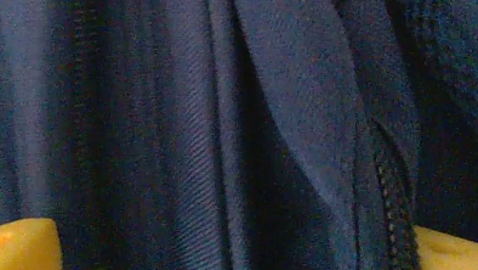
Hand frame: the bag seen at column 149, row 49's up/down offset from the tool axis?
0.033 metres up.
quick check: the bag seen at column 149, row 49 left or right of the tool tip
Left.
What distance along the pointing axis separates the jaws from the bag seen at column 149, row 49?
About 0.019 metres.
